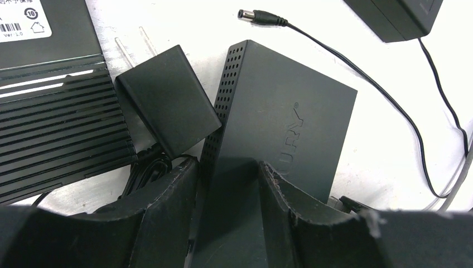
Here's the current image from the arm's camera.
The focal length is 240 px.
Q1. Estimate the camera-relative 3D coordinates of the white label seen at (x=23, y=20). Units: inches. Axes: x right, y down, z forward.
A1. (-3.3, -1.8, 3.7)

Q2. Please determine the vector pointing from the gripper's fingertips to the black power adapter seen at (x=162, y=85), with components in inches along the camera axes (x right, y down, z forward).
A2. (-1.2, -1.7, -1.2)

